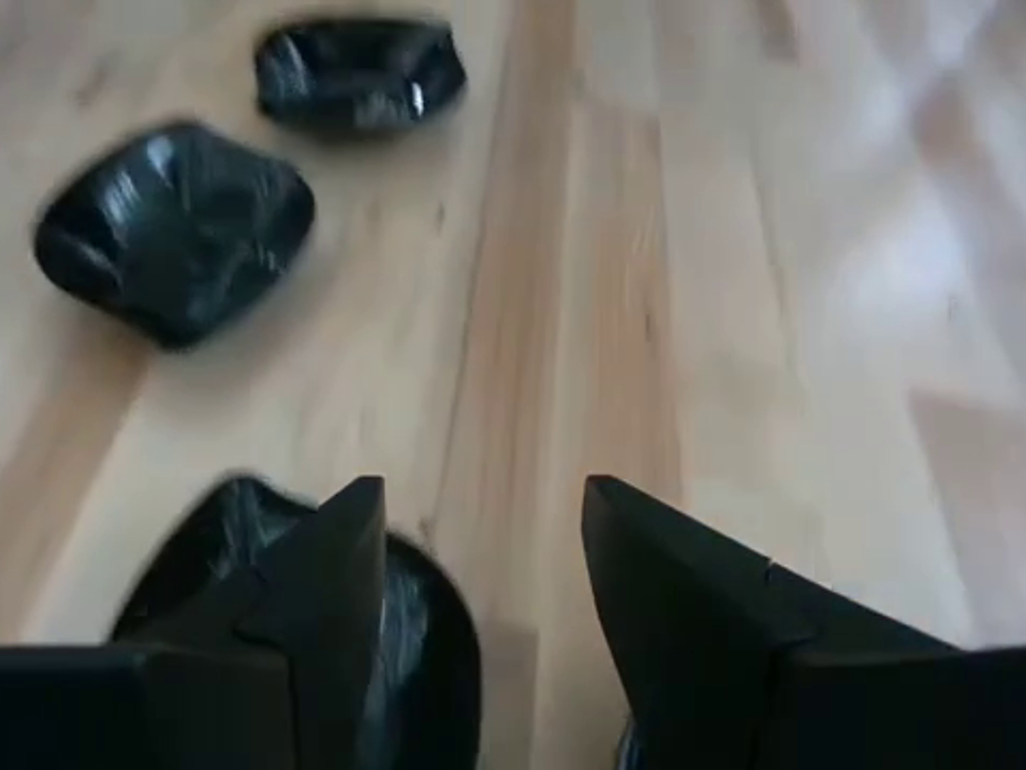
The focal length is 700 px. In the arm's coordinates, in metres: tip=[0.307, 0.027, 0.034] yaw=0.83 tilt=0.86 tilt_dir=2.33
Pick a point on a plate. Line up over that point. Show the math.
Plate: at (424, 642)
Spot straight below the gripper: (450, 600)
Error right in the image ~ -0.006 m
Error up in the image ~ -0.010 m
Image right, in the arm's axes = (cos(yaw), sin(yaw)) = (cos(0.83), sin(0.83)) = (0.675, 0.738)
Image up, in the arm's axes = (-sin(yaw), cos(yaw)) = (-0.738, 0.675)
Move = error right * image right + error up * image up = -0.006 * (0.675, 0.738) + (-0.010) * (-0.738, 0.675) = (0.003, -0.011) m
Goal = tip + move = (0.307, 0.027) + (0.003, -0.011) = (0.310, 0.016) m
Distance to move = sqrt(0.003**2 + (-0.011)**2) = 0.011 m
Lined up to begin with (within 0.02 m)? 0.011 < 0.02, so yes
